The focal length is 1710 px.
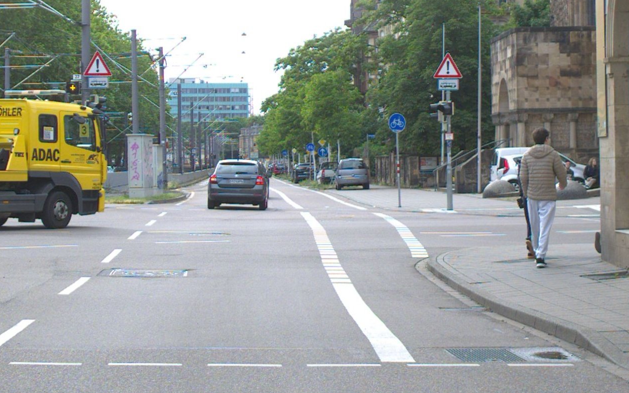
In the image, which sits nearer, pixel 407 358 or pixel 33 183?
pixel 407 358

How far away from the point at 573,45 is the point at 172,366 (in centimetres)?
6165

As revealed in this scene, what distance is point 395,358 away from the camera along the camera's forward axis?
507 inches

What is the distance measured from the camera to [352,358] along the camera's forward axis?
12876mm

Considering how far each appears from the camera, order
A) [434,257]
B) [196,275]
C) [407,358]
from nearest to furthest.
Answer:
[407,358], [196,275], [434,257]

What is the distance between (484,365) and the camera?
1256cm

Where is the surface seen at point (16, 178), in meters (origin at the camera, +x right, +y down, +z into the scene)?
(-5.82, -0.35, 33.40)

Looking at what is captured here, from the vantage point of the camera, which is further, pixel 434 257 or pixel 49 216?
pixel 49 216

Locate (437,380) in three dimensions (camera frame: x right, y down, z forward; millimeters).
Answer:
(820, 1223, 11519)

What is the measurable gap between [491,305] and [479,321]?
95.8 inches

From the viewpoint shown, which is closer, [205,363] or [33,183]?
[205,363]

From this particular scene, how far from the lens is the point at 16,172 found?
33521 millimetres

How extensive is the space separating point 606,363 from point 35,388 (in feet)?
14.2

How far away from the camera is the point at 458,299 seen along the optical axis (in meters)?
19.6

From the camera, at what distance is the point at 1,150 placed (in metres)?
34.3

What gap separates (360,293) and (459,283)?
6.35 feet

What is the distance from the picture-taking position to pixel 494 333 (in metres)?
15.1

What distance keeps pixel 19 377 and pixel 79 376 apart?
41cm

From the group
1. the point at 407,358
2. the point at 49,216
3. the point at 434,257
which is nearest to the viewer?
the point at 407,358

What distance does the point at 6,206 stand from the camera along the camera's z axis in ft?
110

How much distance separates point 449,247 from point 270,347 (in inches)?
598

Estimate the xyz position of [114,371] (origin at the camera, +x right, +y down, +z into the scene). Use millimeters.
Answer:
(-1393, 1212, 11911)

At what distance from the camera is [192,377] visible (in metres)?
11.6
